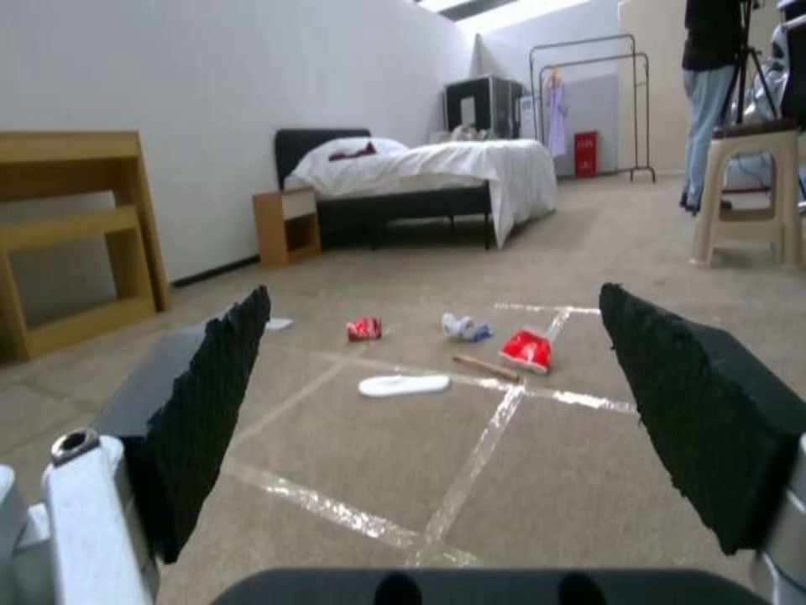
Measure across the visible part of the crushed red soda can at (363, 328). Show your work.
True size: about 13.6 cm
Opposite edges: (347, 328), (381, 328)
Size in pixels = 381 - 347 = 34 px
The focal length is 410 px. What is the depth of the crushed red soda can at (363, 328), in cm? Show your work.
Distance = focal length * true size / size in pixels = 410 * 13.6 / 34 = 164.0 cm
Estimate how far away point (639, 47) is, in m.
5.402
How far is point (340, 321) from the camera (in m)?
1.853
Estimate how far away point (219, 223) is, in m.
3.239
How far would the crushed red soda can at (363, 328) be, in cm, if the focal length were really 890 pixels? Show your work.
Distance = focal length * true size / size in pixels = 890 * 13.6 / 34 = 356.0 cm
